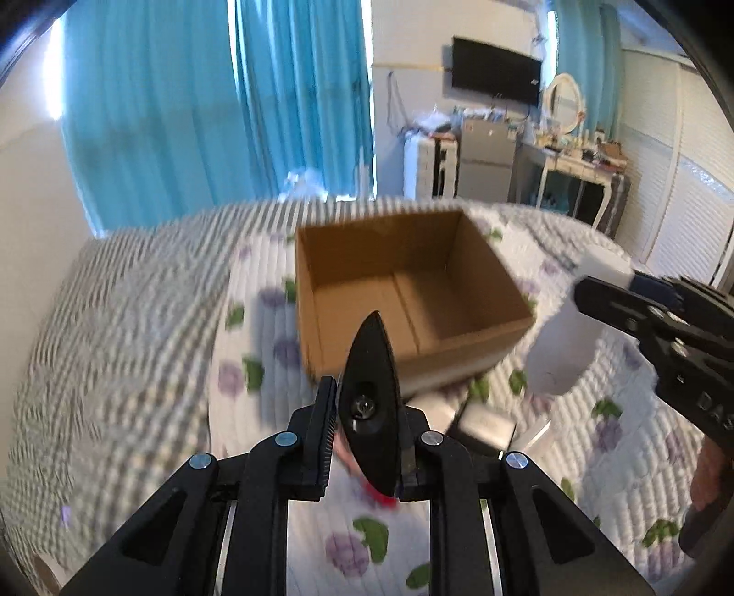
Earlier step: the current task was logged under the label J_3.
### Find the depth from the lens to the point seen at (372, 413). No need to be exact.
Close to 85mm.

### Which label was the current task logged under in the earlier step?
The task was logged under the label J_3.

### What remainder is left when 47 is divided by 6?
A remainder of 5

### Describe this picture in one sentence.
A black gripper points toward an open brown cardboard box with several small items in front of it, while another black robotic arm holds a whitish object at the right.

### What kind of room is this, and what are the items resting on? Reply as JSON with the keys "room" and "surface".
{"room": "bedroom", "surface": "bed with a floral quilt"}

